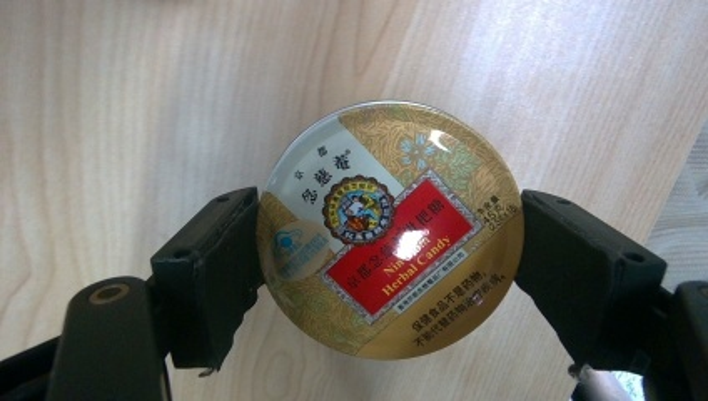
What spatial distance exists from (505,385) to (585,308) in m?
0.104

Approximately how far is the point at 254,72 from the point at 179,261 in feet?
0.310

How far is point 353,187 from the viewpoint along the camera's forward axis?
8.4 centimetres

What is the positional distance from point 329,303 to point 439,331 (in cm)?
2.9

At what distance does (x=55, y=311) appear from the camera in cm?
16.4

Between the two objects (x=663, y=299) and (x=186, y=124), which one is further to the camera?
(x=186, y=124)

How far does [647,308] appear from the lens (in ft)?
0.217

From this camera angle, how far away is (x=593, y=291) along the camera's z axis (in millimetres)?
70

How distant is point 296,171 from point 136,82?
0.100 meters

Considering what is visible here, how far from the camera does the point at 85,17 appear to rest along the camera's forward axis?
0.138m

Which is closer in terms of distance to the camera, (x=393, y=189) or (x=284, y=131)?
(x=393, y=189)

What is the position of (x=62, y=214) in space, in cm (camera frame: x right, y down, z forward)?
(-12.5, 0.6, 15.5)

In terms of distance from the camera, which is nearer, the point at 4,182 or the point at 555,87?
the point at 555,87

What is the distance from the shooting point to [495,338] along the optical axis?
152 mm

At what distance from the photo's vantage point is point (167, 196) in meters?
0.150

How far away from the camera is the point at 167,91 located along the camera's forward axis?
141 mm

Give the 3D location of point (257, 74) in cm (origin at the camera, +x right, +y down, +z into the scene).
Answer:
(-3.7, -4.8, 13.8)

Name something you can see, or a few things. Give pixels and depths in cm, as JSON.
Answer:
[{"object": "round gold candy tin", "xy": [389, 243], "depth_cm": 8.7}]
